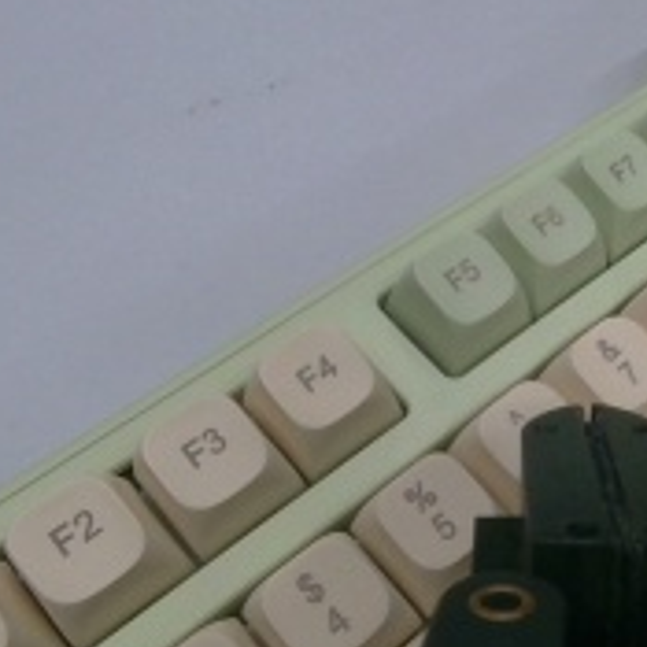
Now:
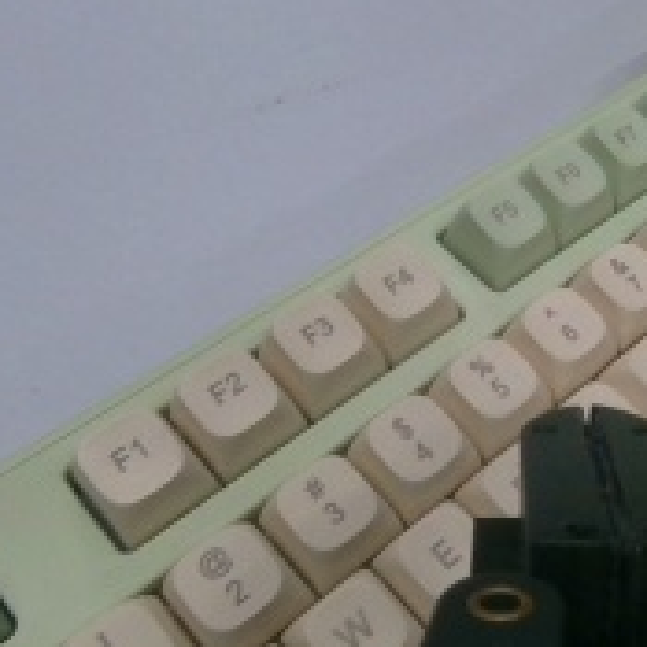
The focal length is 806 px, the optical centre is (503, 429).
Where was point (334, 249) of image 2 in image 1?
[267, 294]
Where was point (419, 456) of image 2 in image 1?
[330, 628]
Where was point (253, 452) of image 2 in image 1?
[111, 616]
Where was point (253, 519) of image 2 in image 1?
out of view
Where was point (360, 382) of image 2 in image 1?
[263, 510]
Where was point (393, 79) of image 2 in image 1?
[352, 76]
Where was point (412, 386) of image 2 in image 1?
[332, 514]
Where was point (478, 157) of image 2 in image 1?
[449, 175]
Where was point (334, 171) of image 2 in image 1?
[274, 193]
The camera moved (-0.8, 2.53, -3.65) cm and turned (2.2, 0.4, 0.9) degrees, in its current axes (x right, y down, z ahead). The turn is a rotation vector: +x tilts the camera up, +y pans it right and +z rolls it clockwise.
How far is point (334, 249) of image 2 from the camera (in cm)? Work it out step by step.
Match in image 1: (267, 294)
Lens distortion: small
With the camera's turn undone = (267, 294) rotated by (-2.2, -0.4, -0.9) degrees = (260, 329)
Disparity in y = 329 - 249 = 80 px
Pixels from centre = 329 - 429 = -100 px
Depth = (focal length * move down - pixels from centre * move ahead) / disparity = (806 * 2.53 - (-100) * (-3.65)) / 80 = (2039.18 - 365) / 80 = 1674.18 / 80 = 20.9 cm
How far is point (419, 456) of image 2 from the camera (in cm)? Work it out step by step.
Match in image 1: (330, 628)
Lens distortion: small
With the camera's turn undone = (330, 628) rotated by (-2.2, -0.4, -0.9) degrees = (326, 664)
Disparity in y = 664 - 456 = 208 px
Pixels from centre = 664 - 429 = 235 px
Depth = (focal length * move down - pixels from centre * move ahead) / disparity = (806 * 2.53 - 235 * (-3.65)) / 208 = (2039.18 - (-857.75)) / 208 = 2896.93 / 208 = 13.9 cm
